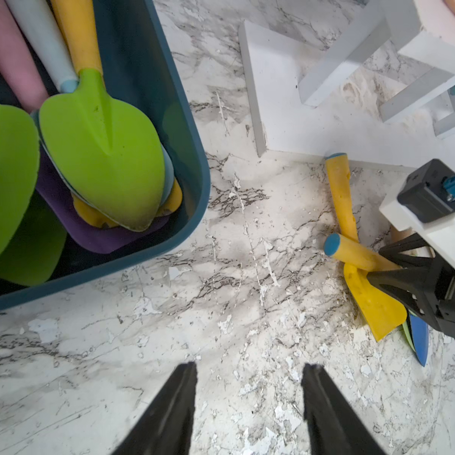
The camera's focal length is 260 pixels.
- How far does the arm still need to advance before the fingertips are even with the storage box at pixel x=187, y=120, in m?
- 0.120m.
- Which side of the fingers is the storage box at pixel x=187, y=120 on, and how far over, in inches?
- Left 1.6in.
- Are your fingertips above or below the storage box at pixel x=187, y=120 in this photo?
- Below.
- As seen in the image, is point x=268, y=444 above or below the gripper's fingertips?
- Below.
